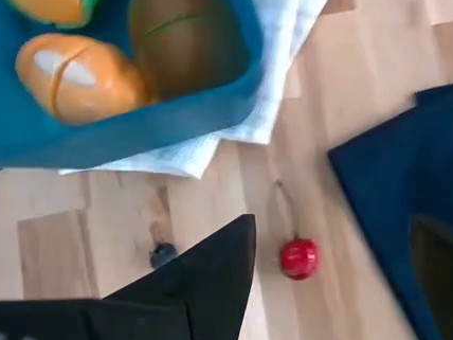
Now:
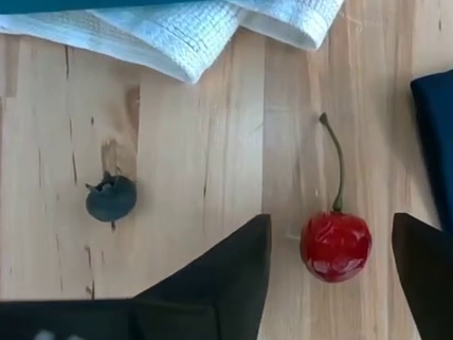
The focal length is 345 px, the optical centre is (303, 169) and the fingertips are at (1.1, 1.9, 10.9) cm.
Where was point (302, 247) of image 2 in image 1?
[279, 263]
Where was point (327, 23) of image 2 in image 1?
[269, 131]
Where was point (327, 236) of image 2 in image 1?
[293, 254]
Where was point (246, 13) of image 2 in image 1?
[221, 137]
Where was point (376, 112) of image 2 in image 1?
[310, 174]
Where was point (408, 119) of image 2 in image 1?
[330, 174]
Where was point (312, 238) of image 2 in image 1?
[285, 257]
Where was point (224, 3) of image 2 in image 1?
[208, 134]
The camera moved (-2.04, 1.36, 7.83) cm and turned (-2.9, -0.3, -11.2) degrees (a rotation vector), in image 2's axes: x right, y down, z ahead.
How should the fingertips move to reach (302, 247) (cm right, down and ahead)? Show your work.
Match in image 1: (279, 263)
Lens distortion: small
Corrected for the turn = (279, 263) rotated by (2.9, 0.3, 11.2) degrees = (265, 238)
Parallax in x = 265 - 302 = -37 px
Pixels from centre = 265 - 303 = -38 px
Depth = (focal length * move right - pixels from centre * move ahead) / parallax = (345 * (-2.04) - (-38) * 7.83) / (-37) = (-703.8 - (-297.54)) / (-37) = -406.26 / (-37) = 11.0 cm
Right of the camera = (x - centre x) * depth / focal length = (302 - 303) * 11.0 / 345 = 0.0 cm
Down from the camera = (y - centre y) * depth / focal length = (247 - 169) * 11.0 / 345 = 2.5 cm
Offset = (right, down, depth) - fingertips = (0.0, 2.5, 11.0) - (1.1, 1.9, 10.9) = (-1.1, 0.6, 0.1) cm
Between the fingers? yes
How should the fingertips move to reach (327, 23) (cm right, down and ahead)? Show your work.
Match in image 1: (269, 131)
Lens distortion: small
Corrected for the turn = (269, 131) rotated by (2.9, 0.3, 11.2) degrees = (280, 108)
Parallax in y = 108 - 23 = 85 px
Pixels from centre = 108 - 169 = -61 px
Depth = (focal length * move down - pixels from centre * move ahead) / parallax = (345 * 1.36 - (-61) * 7.83) / 85 = (469.2 - (-477.63)) / 85 = 946.83 / 85 = 11.1 cm
Right of the camera = (x - centre x) * depth / focal length = (327 - 303) * 11.1 / 345 = 0.8 cm
Down from the camera = (y - centre y) * depth / focal length = (23 - 169) * 11.1 / 345 = -4.7 cm
Offset = (right, down, depth) - fingertips = (0.8, -4.7, 11.1) - (1.1, 1.9, 10.9) = (-0.3, -6.6, 0.2) cm
Between the fingers? no
